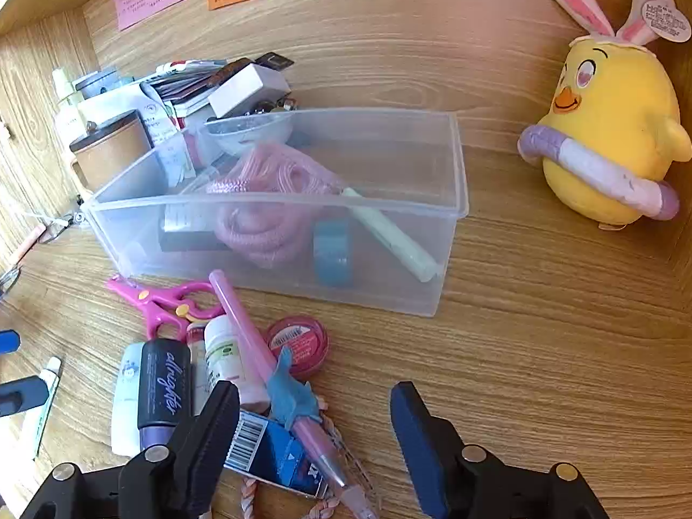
Tell me how wide the blue tape roll is. Report lengths in millimeters. Reply in plain English.
=> Width-wise, the blue tape roll comes in at 21 mm.
Tell me the distance between the pale green stick located at (394,236) and the pink pen located at (265,370). Report lengths in millimeters. Reply in plain English.
=> The pale green stick and the pink pen sit about 84 mm from each other.
How far do you reckon the black-capped tube located at (163,386) is from the blue tape roll located at (333,252) (millimeters)? Reply in plain English.
=> From the black-capped tube to the blue tape roll it is 105 mm.
What depth would a depth sensor at the camera report for the pale green stick (millimeters)? Reply in plain English.
=> The scene depth at the pale green stick is 147 mm.
